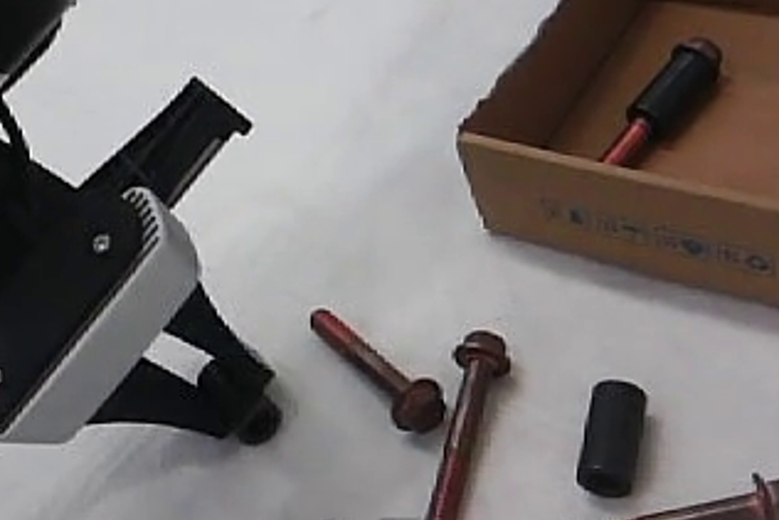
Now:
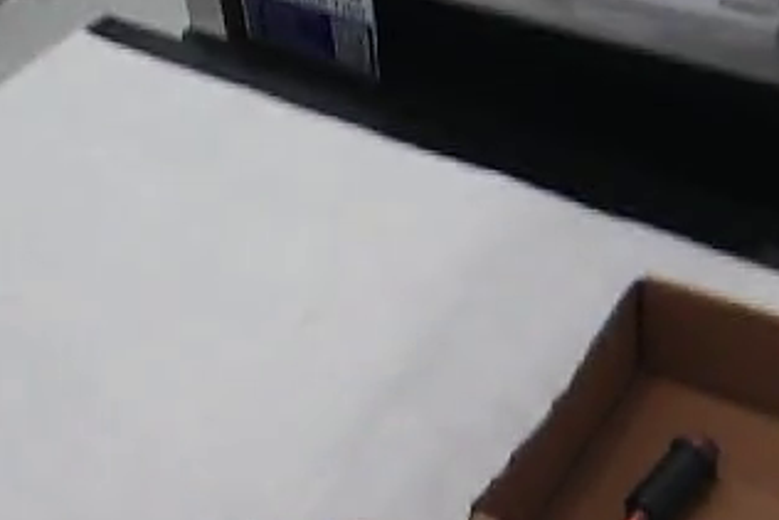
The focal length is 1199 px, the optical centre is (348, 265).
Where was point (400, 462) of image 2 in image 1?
[412, 123]
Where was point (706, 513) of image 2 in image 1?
[710, 114]
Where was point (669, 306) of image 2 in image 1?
out of view
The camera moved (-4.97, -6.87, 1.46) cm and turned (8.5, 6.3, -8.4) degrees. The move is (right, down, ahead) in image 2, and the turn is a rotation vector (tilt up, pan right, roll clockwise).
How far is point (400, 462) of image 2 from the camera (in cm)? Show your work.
Same point in image 1: (412, 123)
Lens distortion: small
Corrected for the turn = (412, 123) rotated by (-8.5, -6.3, 8.4) degrees = (287, 302)
Shift in y = 302 - 462 = -160 px
Pixels from centre = 302 - 265 = 37 px
Depth = (focal length * move down - pixels from centre * move ahead) / shift = (1199 * (-6.87) - 37 * 1.46) / (-160) = (-8237.13 - 54.02) / (-160) = -8291.15 / (-160) = 51.8 cm
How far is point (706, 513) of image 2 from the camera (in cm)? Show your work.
Same point in image 1: (710, 114)
Lens distortion: small
Corrected for the turn = (710, 114) rotated by (-8.5, -6.3, 8.4) degrees = (574, 337)
Shift in y = 337 - 513 = -176 px
Pixels from centre = 337 - 265 = 72 px
Depth = (focal length * move down - pixels from centre * move ahead) / shift = (1199 * (-6.87) - 72 * 1.46) / (-176) = (-8237.13 - 105.12) / (-176) = -8342.25 / (-176) = 47.4 cm
